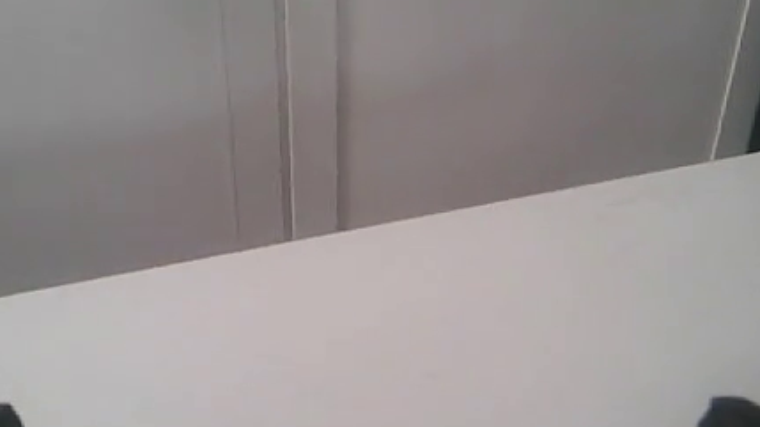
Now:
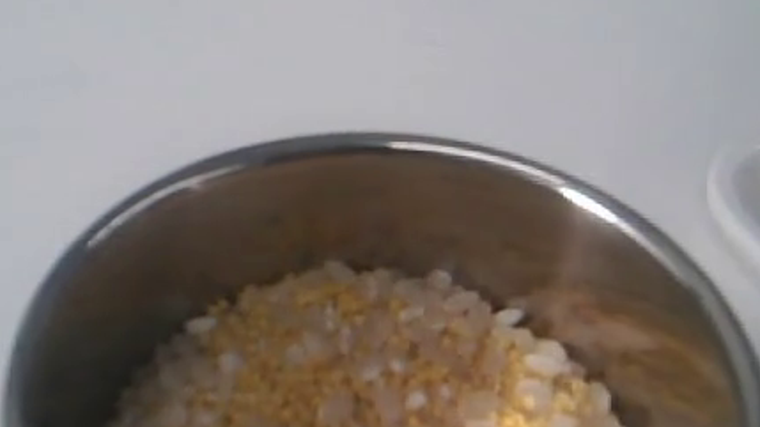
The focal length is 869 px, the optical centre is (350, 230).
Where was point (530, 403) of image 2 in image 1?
out of view
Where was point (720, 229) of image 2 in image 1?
out of view
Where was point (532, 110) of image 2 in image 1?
out of view
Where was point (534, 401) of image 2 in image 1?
out of view
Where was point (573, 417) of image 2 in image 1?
out of view
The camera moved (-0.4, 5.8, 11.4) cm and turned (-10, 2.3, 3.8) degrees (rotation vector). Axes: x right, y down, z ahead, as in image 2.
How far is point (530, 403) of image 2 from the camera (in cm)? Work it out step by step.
In image 1: out of view, so can't triangulate
Depth by eye ≈ 9.4 cm
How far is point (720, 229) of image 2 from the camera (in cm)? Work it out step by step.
In image 1: out of view, so can't triangulate
Depth by eye ≈ 21.8 cm
